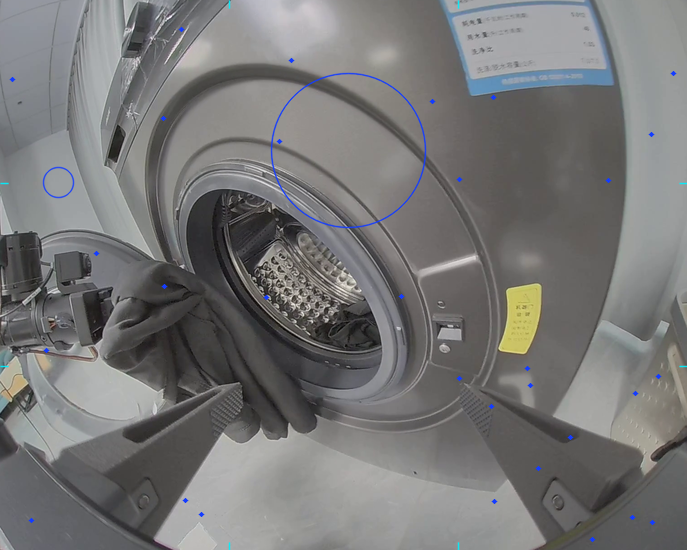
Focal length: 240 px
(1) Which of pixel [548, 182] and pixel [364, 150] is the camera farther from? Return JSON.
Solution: {"value": "pixel [364, 150]"}
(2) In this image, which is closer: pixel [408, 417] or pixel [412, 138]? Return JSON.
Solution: {"value": "pixel [412, 138]"}
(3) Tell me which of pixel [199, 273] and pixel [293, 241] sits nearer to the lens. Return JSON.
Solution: {"value": "pixel [199, 273]"}
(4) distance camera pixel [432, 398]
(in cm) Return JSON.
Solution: {"value_cm": 20.7}
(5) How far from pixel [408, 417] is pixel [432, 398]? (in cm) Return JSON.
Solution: {"value_cm": 6.2}
